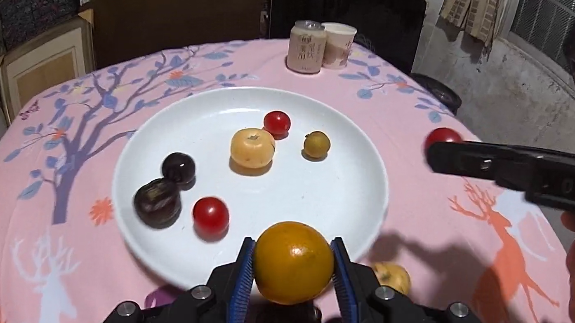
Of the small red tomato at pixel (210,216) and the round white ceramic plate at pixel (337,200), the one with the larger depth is the round white ceramic plate.
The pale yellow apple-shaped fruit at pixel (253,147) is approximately 0.042 m in width.
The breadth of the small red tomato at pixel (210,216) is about 0.028 m.
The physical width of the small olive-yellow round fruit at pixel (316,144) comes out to 0.028 m.
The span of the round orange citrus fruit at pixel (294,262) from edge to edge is 0.034 m.
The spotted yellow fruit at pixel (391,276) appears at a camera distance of 0.161 m.
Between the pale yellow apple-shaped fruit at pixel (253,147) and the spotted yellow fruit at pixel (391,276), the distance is 0.160 m.
